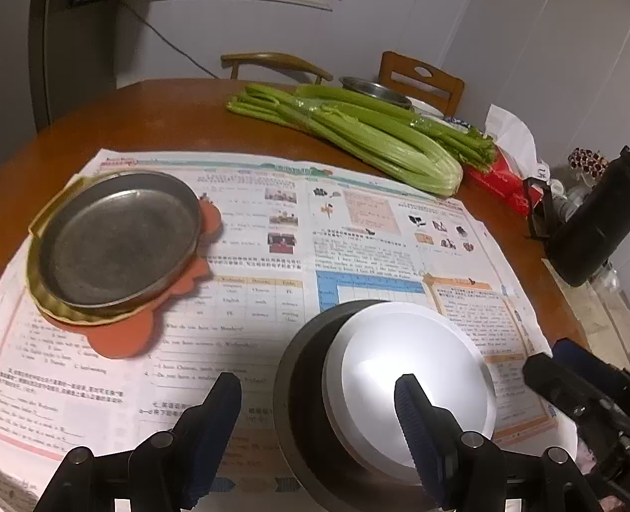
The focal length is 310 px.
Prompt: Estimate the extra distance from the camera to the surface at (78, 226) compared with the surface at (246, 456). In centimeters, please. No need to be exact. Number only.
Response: 6

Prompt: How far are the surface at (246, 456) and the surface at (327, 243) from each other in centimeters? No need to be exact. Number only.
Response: 20

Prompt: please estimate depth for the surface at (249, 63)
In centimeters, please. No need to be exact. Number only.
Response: 117

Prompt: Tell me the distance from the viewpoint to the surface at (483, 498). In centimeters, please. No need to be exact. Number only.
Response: 4

